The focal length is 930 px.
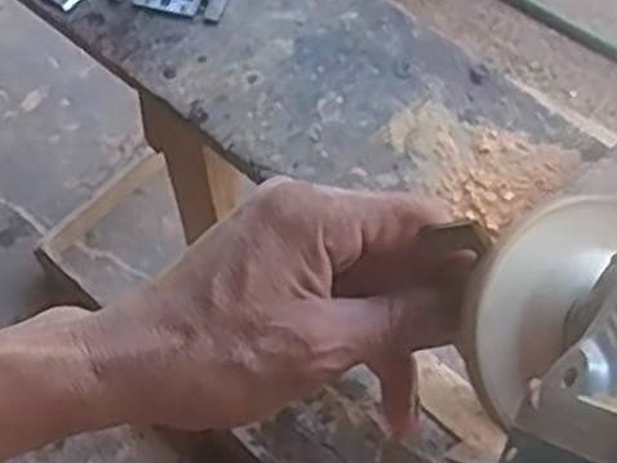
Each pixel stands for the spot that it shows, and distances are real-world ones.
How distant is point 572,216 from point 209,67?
33.3 cm

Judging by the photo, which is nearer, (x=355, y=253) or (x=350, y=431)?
(x=355, y=253)

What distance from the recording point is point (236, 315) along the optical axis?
32.8 centimetres

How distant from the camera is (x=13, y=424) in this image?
1.084 feet

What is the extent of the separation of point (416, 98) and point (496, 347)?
11.86 inches

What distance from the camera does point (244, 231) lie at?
336mm

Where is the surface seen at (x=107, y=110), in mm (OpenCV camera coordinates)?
(-239, -144, 1091)

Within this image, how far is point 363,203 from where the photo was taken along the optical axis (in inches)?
13.45

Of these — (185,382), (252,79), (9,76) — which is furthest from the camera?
(9,76)

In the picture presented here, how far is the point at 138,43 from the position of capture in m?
0.62

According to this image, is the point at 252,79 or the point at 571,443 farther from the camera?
the point at 252,79

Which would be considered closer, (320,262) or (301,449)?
(320,262)

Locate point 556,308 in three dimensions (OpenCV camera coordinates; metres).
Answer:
(0.089, 0.028, 0.335)

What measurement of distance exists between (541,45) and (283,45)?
0.84 metres

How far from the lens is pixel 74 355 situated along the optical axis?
0.33m

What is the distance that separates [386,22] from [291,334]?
35.4 centimetres

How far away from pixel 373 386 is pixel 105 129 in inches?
17.16

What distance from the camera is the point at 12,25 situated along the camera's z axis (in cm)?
115.3

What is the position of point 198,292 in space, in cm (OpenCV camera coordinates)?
(-4.0, 2.2, 33.1)

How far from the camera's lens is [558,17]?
4.537 ft

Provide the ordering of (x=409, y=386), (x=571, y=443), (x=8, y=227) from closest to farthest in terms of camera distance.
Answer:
(x=571, y=443)
(x=409, y=386)
(x=8, y=227)

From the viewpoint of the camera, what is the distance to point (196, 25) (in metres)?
0.63

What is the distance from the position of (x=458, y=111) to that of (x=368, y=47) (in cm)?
7.6
